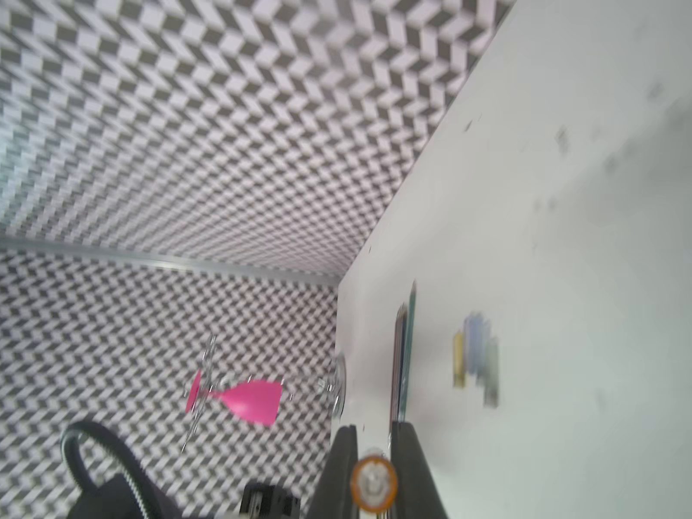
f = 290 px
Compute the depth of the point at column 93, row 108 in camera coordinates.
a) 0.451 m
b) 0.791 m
a)

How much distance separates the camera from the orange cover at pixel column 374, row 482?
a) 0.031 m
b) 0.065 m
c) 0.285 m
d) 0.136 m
b)

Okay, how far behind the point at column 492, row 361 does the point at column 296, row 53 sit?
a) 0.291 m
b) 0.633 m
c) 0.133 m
c)

